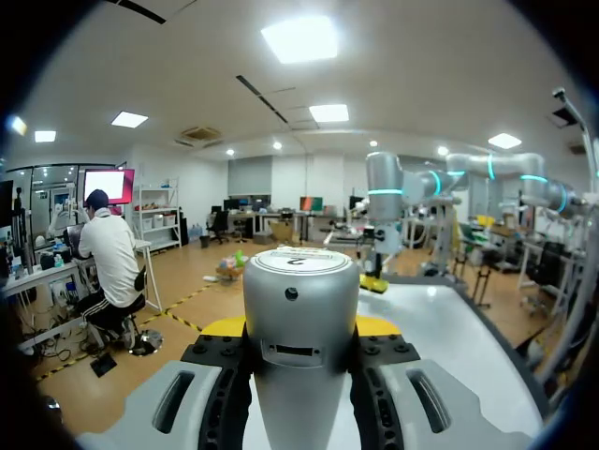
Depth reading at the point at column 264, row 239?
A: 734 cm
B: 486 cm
B
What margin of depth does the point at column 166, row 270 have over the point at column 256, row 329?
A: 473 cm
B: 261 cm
B
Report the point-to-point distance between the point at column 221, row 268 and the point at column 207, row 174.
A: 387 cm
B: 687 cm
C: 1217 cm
A
